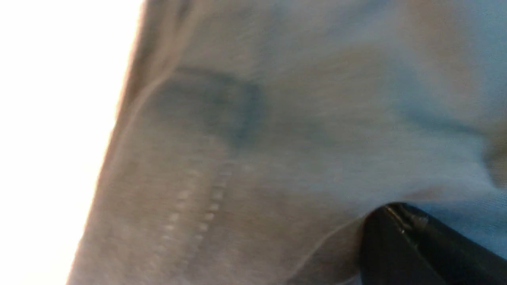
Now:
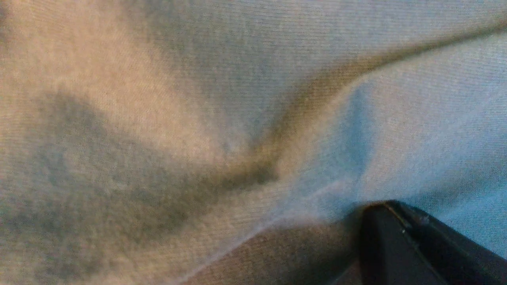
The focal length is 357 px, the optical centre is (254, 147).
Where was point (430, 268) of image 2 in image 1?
on the gripper
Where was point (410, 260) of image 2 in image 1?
on the gripper
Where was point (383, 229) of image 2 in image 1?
on the gripper
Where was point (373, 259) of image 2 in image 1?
on the gripper
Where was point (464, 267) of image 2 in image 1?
on the gripper
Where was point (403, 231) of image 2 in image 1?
on the gripper
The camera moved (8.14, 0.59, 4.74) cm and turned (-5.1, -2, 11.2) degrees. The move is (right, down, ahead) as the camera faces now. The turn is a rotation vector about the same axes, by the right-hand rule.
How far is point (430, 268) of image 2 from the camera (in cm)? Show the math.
Same point in image 1: it moves with the camera, so can't triangulate
Depth by eye ≈ 9.1 cm
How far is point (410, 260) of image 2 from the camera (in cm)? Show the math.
Same point in image 1: it moves with the camera, so can't triangulate
Depth by eye ≈ 8.8 cm
